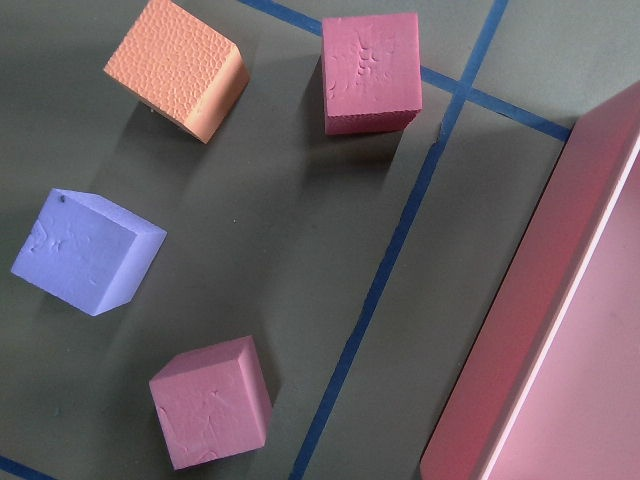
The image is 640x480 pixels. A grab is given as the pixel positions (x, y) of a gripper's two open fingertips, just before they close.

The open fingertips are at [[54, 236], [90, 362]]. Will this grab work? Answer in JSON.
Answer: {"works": false, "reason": "finger_hits_object"}

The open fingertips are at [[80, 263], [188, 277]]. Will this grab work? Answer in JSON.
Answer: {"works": false, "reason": "finger_hits_object"}

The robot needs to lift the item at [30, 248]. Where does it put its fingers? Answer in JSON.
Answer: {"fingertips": [[77, 187], [109, 315]]}

